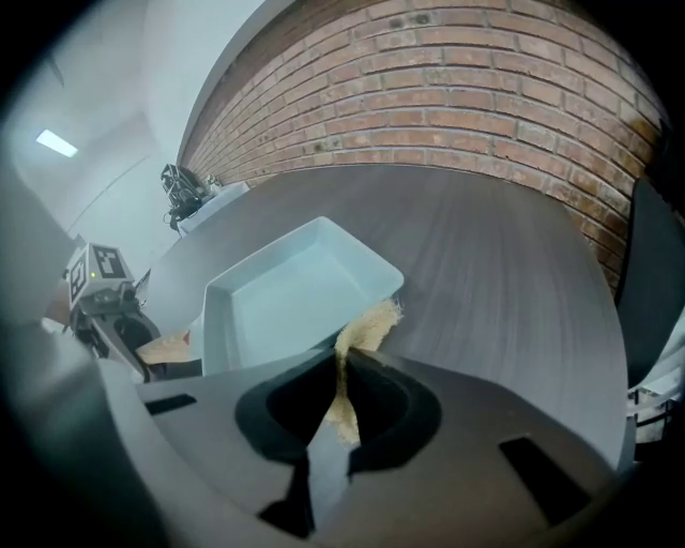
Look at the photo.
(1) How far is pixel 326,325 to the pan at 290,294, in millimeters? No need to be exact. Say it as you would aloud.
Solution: sixty-five millimetres
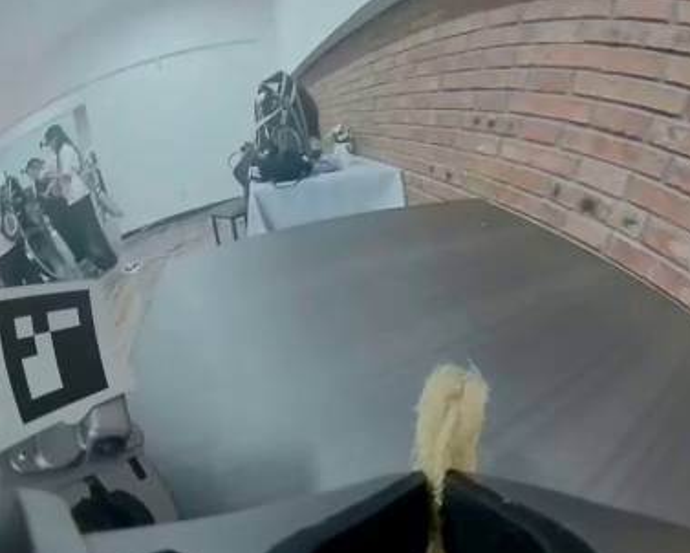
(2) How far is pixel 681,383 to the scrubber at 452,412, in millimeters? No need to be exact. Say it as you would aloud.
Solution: three hundred thirty-six millimetres
